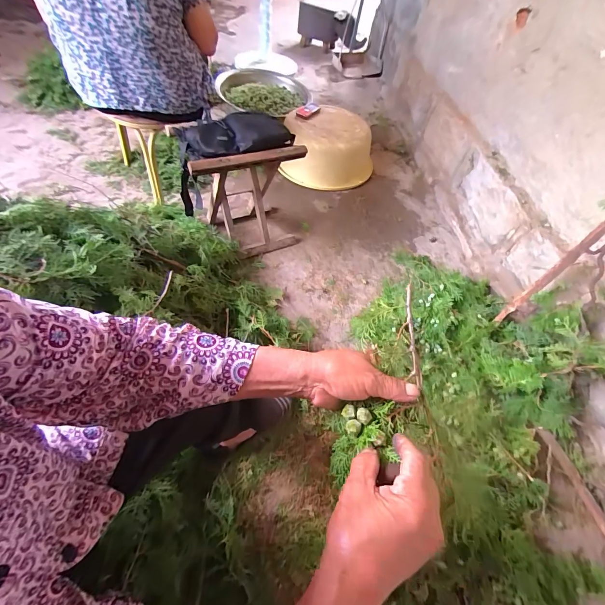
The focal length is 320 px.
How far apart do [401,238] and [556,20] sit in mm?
736

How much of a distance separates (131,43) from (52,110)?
89.3 centimetres

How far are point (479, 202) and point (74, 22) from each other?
1242mm

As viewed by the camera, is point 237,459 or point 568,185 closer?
point 237,459

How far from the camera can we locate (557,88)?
91.7 cm

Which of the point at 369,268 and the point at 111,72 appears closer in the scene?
the point at 111,72

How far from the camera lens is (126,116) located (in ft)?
3.008

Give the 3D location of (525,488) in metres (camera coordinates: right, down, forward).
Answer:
(0.473, 0.395, 0.679)

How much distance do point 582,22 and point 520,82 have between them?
224 millimetres

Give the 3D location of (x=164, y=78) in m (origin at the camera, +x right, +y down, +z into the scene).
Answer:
(-0.356, -0.578, 0.825)

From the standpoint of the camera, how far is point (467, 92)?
1.300 meters

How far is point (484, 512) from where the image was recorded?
2.041 ft

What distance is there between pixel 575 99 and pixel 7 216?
1.387m

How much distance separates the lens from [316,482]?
683mm

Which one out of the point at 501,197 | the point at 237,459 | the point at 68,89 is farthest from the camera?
the point at 68,89

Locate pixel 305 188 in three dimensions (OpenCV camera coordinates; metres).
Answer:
(0.011, -0.463, 1.299)

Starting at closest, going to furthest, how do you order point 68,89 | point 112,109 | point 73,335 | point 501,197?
point 73,335 → point 112,109 → point 501,197 → point 68,89

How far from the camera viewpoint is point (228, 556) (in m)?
0.557

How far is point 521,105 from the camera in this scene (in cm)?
106.9

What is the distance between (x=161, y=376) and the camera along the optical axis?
31.5 centimetres

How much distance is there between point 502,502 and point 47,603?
2.475 feet

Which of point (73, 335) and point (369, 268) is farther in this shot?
point (369, 268)

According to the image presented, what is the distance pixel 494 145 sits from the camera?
3.649ft
